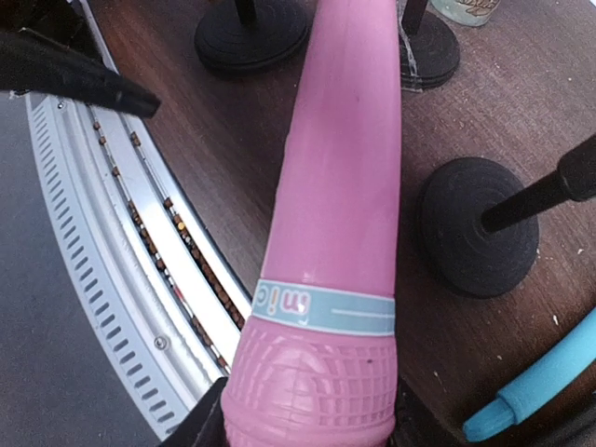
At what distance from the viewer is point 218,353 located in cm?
21.0

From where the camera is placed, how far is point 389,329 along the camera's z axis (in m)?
0.072

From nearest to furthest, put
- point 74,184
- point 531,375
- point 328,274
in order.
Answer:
point 328,274 < point 531,375 < point 74,184

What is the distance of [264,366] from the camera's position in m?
0.064

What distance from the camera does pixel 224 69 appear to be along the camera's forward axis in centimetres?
25.1

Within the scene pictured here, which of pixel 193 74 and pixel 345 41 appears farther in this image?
pixel 193 74

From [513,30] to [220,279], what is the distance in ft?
1.348

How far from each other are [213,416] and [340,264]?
5.1 cm

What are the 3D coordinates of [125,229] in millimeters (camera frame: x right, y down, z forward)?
(-143, 7, 229)

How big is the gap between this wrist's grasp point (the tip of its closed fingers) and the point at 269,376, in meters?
0.038

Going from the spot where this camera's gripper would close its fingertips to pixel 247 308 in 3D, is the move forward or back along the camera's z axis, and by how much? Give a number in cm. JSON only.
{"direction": "forward", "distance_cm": 12.1}

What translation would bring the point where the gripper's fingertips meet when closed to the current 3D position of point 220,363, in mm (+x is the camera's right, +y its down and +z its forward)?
(-61, 48, 115)

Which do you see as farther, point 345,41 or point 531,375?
point 531,375

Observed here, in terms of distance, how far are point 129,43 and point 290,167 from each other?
33.2 centimetres

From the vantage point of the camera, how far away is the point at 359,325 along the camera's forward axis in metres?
0.066

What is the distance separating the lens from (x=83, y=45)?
0.916ft

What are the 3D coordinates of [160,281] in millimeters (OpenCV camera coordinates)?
(-107, 45, 218)

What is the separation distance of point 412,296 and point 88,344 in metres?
0.259

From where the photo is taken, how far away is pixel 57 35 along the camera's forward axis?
252 millimetres

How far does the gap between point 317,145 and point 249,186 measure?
15.9 cm

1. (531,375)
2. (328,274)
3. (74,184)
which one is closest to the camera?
(328,274)

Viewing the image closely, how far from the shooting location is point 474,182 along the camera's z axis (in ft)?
0.680

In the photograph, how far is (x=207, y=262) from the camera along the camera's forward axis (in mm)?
223

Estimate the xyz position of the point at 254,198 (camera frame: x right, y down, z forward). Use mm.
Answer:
(-35, -17, 231)

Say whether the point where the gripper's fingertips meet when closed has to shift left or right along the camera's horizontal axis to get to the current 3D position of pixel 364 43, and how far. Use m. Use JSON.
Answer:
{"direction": "right", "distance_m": 0.018}

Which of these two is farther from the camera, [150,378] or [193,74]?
[193,74]

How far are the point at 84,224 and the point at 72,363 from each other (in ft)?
0.402
